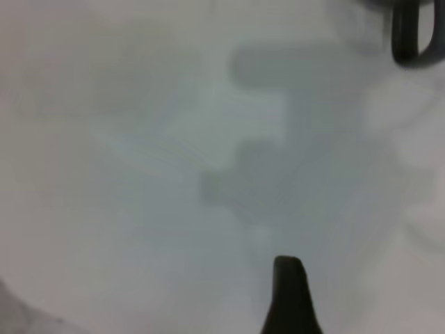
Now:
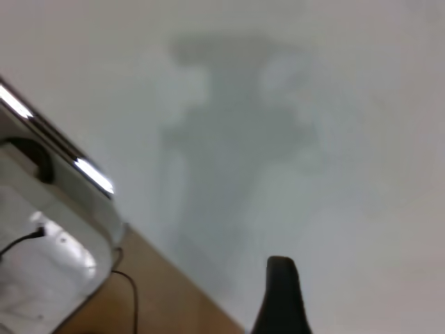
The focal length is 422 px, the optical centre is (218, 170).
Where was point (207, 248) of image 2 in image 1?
[167, 304]
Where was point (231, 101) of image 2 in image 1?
[109, 70]
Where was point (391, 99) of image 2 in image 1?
out of view
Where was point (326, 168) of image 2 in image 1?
[308, 122]
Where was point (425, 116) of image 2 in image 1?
out of view
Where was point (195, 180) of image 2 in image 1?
[106, 211]
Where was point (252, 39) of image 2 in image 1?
out of view
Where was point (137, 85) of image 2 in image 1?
out of view
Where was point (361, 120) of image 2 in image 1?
[337, 20]
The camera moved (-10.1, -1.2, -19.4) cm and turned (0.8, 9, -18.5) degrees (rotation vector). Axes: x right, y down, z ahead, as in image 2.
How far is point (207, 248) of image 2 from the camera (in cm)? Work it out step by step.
Match in image 1: (167, 304)
Lens distortion: small
Without the rotation = (167, 304) rotated by (-0.8, -9, 18.5) degrees = (55, 281)
Disparity in x = 55 - 207 = -152 px
Pixels from centre = 55 - 218 = -163 px
Depth = (focal length * move right - pixels from centre * move ahead) / disparity = (422 * (-10.1) - (-163) * (-19.4)) / (-152) = (-4262.2 - 3162.2) / (-152) = -7424.4 / (-152) = 48.8 cm
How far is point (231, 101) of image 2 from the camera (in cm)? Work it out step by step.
Match in image 1: (109, 70)
Lens distortion: small
Without the rotation = (109, 70) rotated by (-0.8, -9, 18.5) degrees = (76, 30)
Disparity in x = 76 - 231 = -155 px
Pixels from centre = 76 - 218 = -142 px
Depth = (focal length * move right - pixels from centre * move ahead) / disparity = (422 * (-10.1) - (-142) * (-19.4)) / (-155) = (-4262.2 - 2754.8) / (-155) = -7017 / (-155) = 45.3 cm
